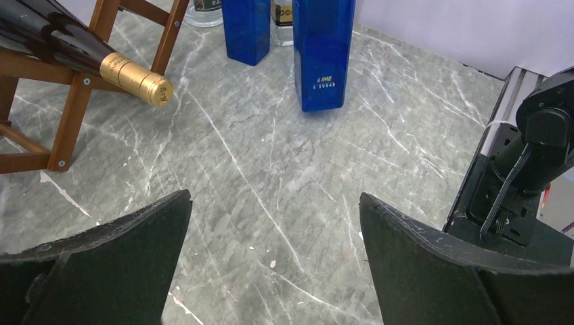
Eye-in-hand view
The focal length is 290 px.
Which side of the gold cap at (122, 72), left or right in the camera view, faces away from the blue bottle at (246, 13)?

Left

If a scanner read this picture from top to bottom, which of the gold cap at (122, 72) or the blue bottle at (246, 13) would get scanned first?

The blue bottle

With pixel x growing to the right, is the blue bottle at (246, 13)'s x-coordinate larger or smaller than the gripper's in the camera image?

Smaller

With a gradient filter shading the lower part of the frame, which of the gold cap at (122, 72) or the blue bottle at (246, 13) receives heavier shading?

The gold cap

